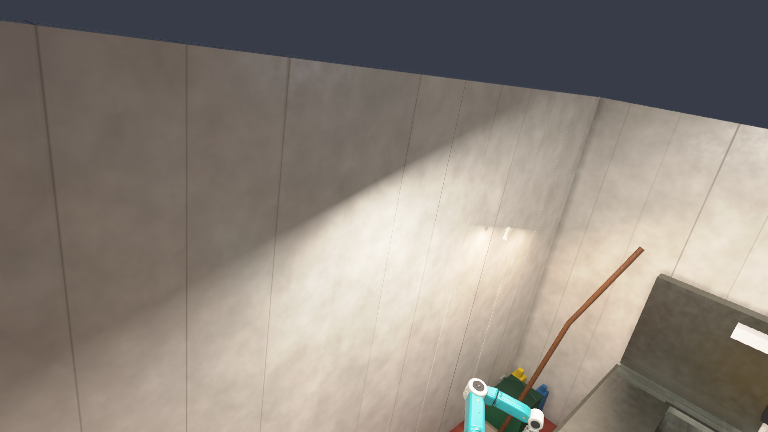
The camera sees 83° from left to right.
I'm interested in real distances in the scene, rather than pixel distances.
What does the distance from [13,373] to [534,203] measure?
8.768 ft

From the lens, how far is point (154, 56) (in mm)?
1056

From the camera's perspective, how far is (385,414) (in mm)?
2532

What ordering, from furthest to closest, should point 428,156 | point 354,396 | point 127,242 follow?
point 354,396, point 428,156, point 127,242

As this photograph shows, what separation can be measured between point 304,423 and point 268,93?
4.954 feet

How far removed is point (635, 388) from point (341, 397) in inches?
77.13

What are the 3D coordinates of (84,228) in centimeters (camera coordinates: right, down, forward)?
(-74.7, 3.1, 108.8)

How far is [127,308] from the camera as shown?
4.065ft

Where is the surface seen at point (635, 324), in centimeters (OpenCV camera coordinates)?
(174.8, 75.4, 303.4)

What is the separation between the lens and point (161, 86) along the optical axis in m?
1.091

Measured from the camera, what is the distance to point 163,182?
1180mm

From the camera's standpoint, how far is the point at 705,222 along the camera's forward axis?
8.746ft

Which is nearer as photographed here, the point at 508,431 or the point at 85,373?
the point at 85,373

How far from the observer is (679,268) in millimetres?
2798

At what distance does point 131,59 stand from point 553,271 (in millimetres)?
3164

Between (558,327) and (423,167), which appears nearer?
(423,167)

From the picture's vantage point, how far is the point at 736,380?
258.2 centimetres

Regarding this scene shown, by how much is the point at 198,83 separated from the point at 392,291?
1319mm

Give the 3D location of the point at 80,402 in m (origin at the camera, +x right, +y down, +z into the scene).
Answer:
(-0.866, 0.532, 1.245)

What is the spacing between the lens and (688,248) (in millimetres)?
2748

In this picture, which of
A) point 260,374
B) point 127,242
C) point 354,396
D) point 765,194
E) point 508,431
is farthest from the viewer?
point 508,431

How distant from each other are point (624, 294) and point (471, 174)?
1.676m
